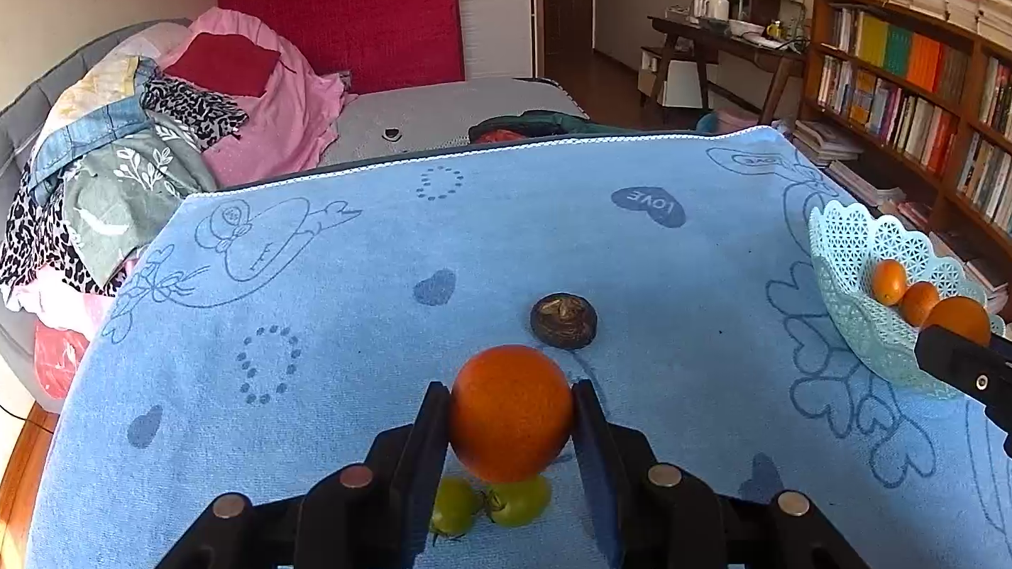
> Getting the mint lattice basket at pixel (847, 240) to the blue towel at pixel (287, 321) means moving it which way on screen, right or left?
left
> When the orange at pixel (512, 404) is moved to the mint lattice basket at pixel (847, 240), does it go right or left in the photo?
right
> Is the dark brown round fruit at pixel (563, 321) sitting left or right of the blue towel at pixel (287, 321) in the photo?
right
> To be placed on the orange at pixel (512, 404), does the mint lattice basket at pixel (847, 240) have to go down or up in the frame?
down
